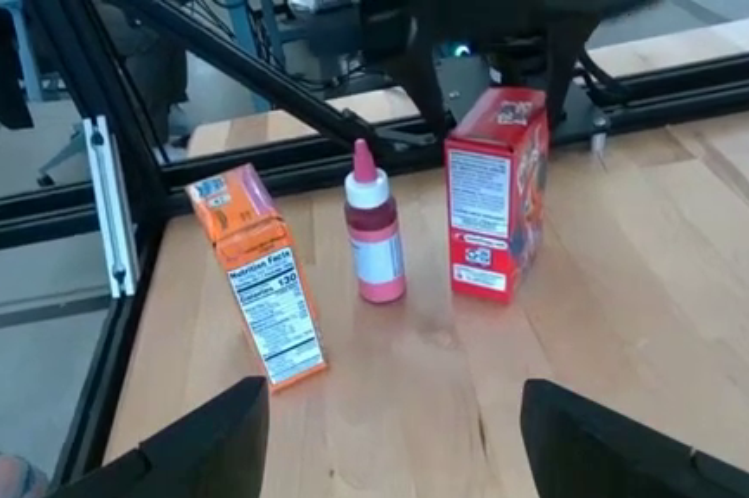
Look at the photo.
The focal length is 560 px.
- Current distance from fingertips to the red cereal box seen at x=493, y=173? (in cm)
- 24 cm.
- gripper axis vs the pink cap: inside 3 cm? Reply YES or NO.
- YES.
- Need to know: does aligning with the orange carton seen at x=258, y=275 require a leftward move of the jaws? Reply YES or NO.
- YES.
